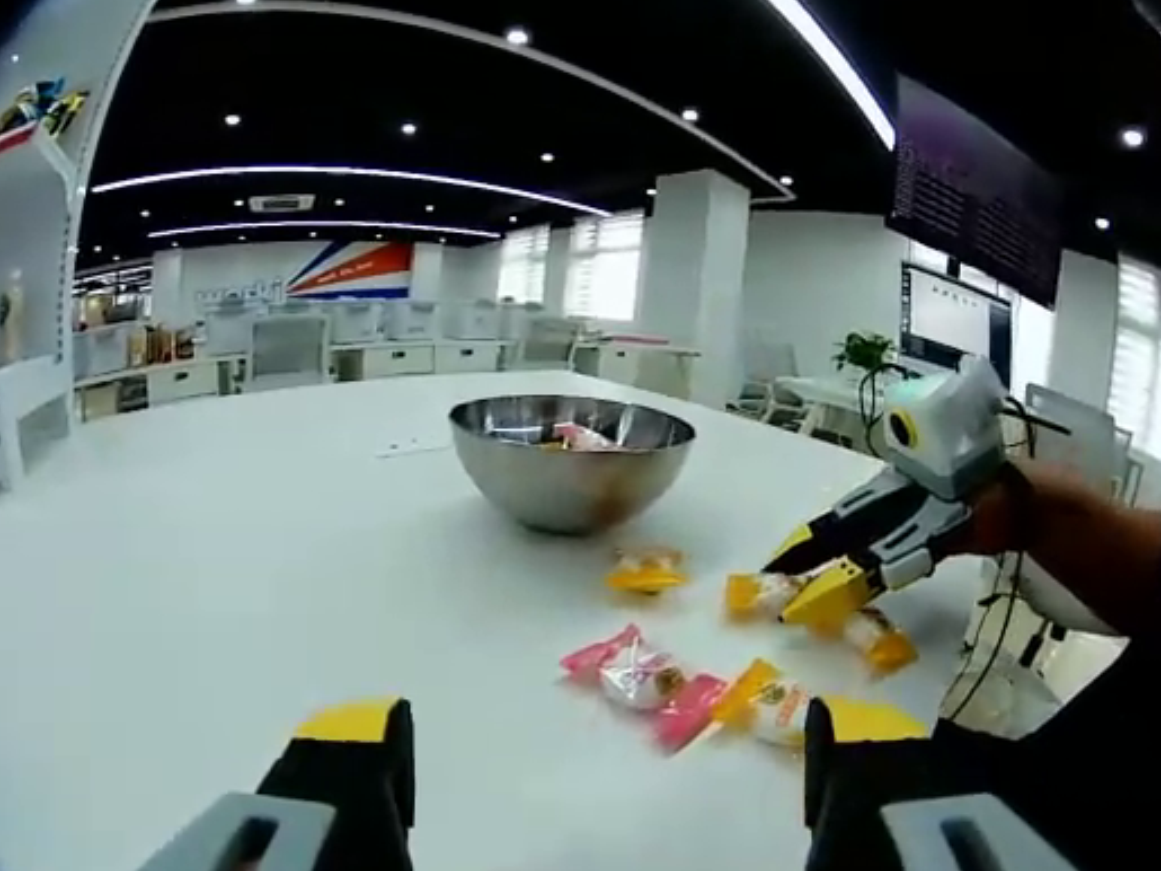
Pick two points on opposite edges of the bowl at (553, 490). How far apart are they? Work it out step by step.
True size ≈ 15.6 cm
Edge pixels: (463, 464), (681, 464)
Size in pixels = 681 − 463 = 218 px
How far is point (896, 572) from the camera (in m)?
0.24
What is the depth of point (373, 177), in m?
4.42
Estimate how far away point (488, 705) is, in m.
0.20
